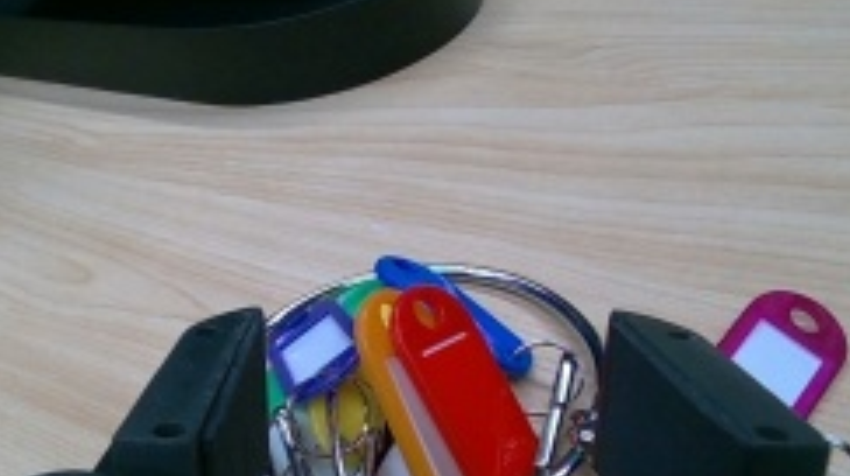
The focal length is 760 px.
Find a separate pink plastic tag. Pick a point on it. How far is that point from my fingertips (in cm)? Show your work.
Where the fingertips would meet: at (433, 387), depth: about 11.2 cm
Separate pink plastic tag: at (785, 341), depth: about 15.5 cm
Ahead = object depth - fingertip depth = 15.5 - 11.2 = 4.3 cm
Right of the fingertips: about 7.6 cm
Down from the fingertips: about -0.7 cm
Total distance = sqrt(ahead^2 + right^2 + down^2) = sqrt(4.3^2 + 7.6^2 + (-0.7)^2) = 8.8 cm
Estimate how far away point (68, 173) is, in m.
0.27
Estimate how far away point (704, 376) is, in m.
0.08
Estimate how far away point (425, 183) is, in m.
0.23
